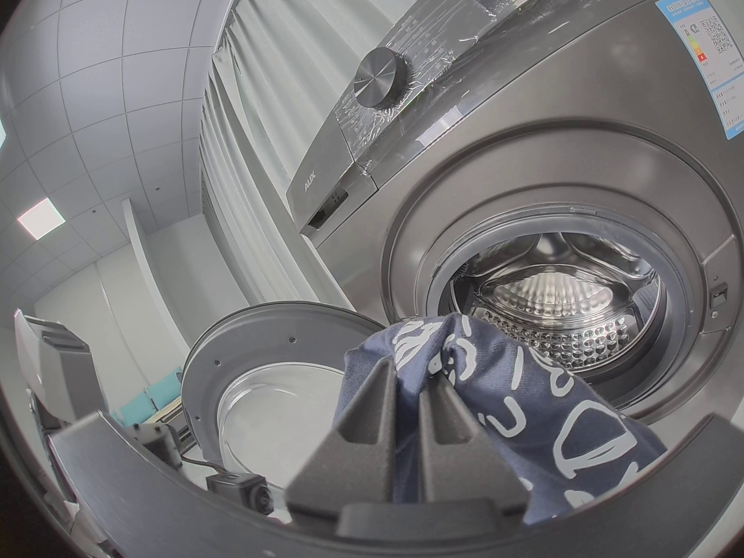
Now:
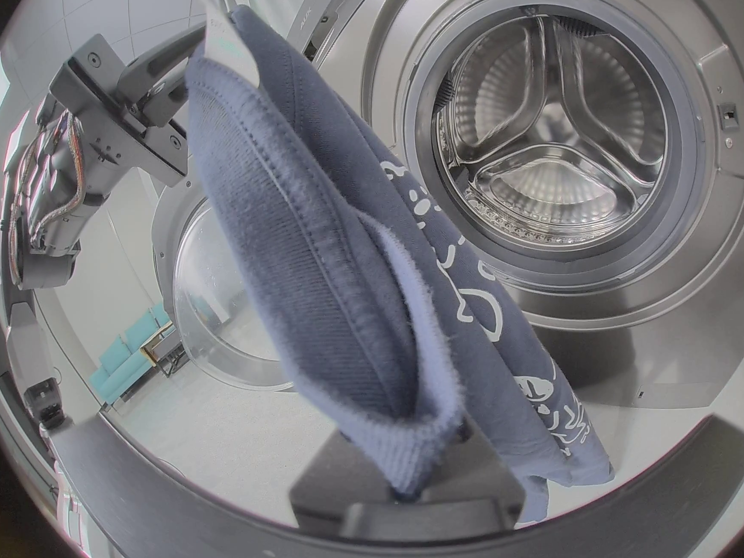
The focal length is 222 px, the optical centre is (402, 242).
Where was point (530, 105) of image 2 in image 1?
hidden
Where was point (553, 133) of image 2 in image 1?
[550, 250]
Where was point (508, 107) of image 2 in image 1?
hidden
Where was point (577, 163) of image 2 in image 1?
[573, 273]
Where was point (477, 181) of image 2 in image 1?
[482, 292]
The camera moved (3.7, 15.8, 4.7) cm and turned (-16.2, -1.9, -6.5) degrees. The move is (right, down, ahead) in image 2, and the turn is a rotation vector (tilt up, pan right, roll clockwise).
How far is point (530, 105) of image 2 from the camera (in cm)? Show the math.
In image 1: hidden, so can't triangulate
Estimated depth ~ 37.1 cm
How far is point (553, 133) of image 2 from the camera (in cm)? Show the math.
In image 1: (550, 250)
Lens distortion: too large to triangulate
Estimated depth ~ 37.2 cm
